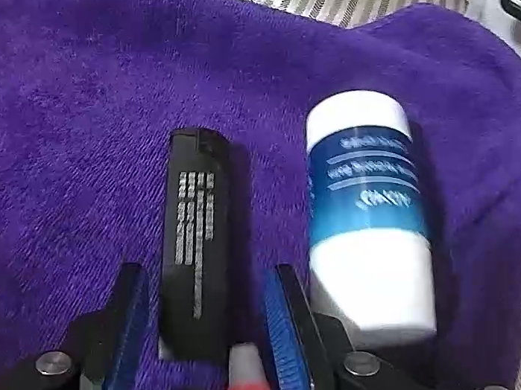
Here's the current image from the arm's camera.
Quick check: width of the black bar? 2.1 cm
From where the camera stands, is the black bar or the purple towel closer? the black bar
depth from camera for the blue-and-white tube 11.7 cm
